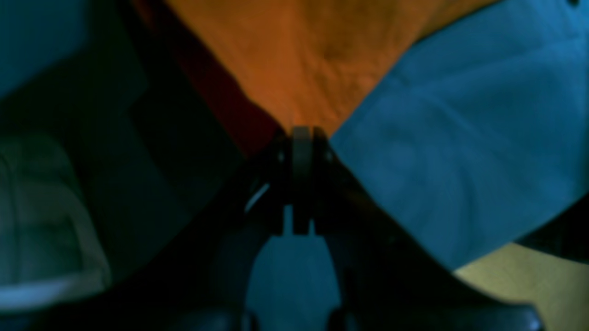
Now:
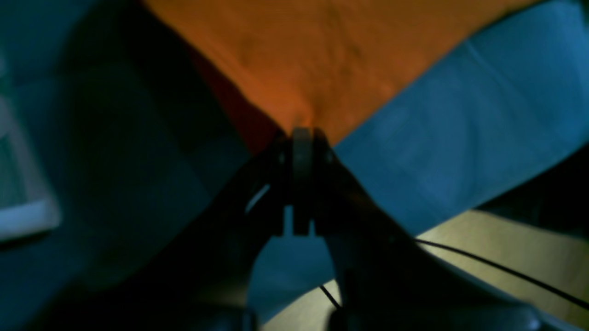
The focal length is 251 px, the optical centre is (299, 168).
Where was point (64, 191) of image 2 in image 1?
[121, 268]
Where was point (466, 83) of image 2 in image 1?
[463, 153]
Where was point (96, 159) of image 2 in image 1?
[146, 241]
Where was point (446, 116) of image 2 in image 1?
[445, 184]
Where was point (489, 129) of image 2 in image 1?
[489, 192]
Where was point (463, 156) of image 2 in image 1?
[464, 219]
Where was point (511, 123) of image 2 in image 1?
[511, 185]
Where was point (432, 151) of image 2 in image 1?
[434, 216]
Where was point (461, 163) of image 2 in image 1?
[463, 226]
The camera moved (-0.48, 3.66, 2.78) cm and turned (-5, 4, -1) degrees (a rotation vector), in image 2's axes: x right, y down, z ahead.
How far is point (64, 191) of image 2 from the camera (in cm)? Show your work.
Match in image 1: (121, 268)
Lens distortion: small
Corrected for the turn = (121, 268) rotated by (5, -4, 1) degrees = (98, 245)
Shift in y = 245 - 191 = 54 px
Pixels from centre = 245 - 168 = 77 px
Depth = (focal length × move down - pixels from centre × move ahead) / shift = (251 × 3.66 - 77 × 2.78) / 54 = (918.66 - 214.06) / 54 = 704.6 / 54 = 13.0 cm
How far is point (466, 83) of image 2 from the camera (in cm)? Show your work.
Match in image 1: (463, 153)
Lens distortion: small
Corrected for the turn = (463, 153) rotated by (5, -4, 1) degrees = (441, 135)
Shift in y = 135 - 83 = 52 px
Pixels from centre = 135 - 168 = -33 px
Depth = (focal length × move down - pixels from centre × move ahead) / shift = (251 × 3.66 - (-33) × 2.78) / 52 = (918.66 - (-91.74)) / 52 = 1010.4 / 52 = 19.4 cm
